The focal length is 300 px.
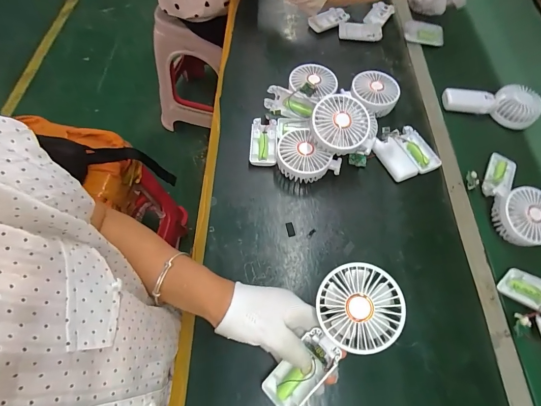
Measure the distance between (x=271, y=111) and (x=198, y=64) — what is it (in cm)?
116.4

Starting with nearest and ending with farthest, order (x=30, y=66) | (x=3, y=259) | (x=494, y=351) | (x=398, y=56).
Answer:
(x=3, y=259), (x=494, y=351), (x=398, y=56), (x=30, y=66)

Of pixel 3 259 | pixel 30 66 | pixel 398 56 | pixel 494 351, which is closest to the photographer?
pixel 3 259

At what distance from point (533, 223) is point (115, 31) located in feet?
6.501

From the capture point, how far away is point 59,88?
148.3cm

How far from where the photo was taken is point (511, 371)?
0.373 m

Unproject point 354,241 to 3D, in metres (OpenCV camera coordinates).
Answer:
(0.127, 0.058, 0.449)

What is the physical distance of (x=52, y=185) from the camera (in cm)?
26.1

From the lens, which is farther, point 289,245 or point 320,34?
point 320,34

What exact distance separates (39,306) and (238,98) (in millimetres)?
505

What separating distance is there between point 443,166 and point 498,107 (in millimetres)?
199

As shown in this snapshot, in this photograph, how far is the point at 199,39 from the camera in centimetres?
102.4

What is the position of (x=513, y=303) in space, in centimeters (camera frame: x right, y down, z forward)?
(34.3, 14.2, 41.0)

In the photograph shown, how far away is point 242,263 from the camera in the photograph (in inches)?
17.38

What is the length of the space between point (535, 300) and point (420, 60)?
1.623 feet

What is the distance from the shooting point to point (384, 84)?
0.549m

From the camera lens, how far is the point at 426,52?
76.0 cm

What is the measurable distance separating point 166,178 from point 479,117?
69.3cm

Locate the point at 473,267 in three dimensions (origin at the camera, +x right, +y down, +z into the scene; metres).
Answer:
(0.308, 0.097, 0.442)

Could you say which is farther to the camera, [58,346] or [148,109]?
[148,109]

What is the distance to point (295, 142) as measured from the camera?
480mm

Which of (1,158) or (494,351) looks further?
(494,351)

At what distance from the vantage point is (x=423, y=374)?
1.224ft
